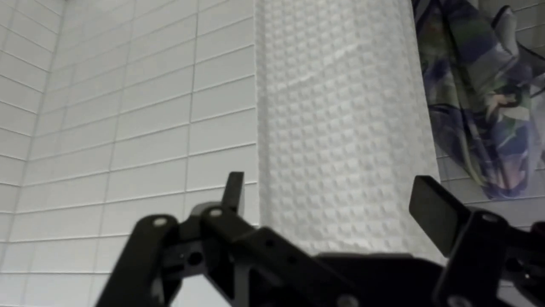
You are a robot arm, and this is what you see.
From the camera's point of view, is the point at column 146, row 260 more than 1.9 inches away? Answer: yes
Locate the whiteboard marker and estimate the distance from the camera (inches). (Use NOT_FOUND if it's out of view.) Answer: NOT_FOUND
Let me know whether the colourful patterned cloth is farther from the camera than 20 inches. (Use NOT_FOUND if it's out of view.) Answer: yes
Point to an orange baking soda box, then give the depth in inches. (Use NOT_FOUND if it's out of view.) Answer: NOT_FOUND
